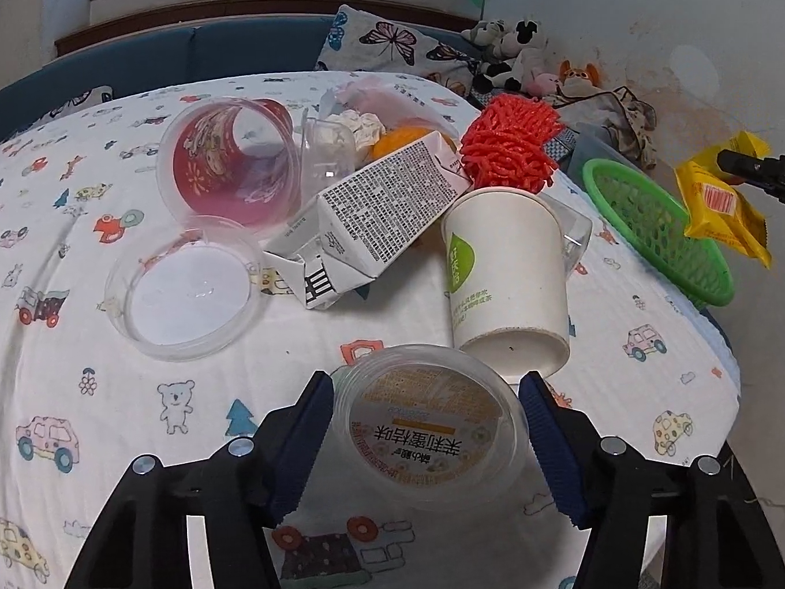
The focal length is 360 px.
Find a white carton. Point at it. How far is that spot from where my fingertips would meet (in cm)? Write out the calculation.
Where the fingertips would meet: at (423, 380), depth ≈ 13.1 cm
White carton: at (359, 224), depth ≈ 13.7 cm
Ahead = object depth - fingertip depth = 13.7 - 13.1 = 0.6 cm
Right of the fingertips ≈ -2.5 cm
Down from the fingertips ≈ -6.0 cm
Distance = √(ahead² + right² + down²) = √(0.6² + (-2.5)² + (-6.0)²) = 6.5 cm
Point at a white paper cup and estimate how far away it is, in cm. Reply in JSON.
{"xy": [503, 239], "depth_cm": 16.4}
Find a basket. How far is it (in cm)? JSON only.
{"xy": [641, 211], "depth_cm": 49.6}
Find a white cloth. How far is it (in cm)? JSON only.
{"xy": [481, 576], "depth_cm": 10.6}
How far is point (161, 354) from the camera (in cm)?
13.7
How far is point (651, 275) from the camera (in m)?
0.286
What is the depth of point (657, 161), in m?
0.902
